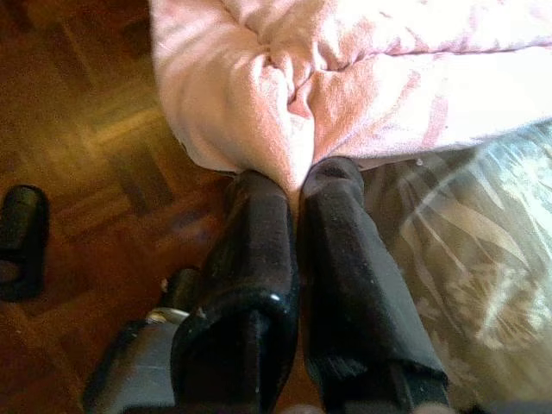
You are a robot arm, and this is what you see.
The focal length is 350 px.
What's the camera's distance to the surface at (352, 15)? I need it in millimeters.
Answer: 98 mm
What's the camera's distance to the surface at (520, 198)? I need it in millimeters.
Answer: 298 mm
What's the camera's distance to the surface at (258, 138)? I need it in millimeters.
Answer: 79 mm
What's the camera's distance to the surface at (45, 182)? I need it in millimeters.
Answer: 632 mm
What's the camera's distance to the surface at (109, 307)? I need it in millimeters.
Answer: 659 mm
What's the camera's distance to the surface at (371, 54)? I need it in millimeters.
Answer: 97 mm
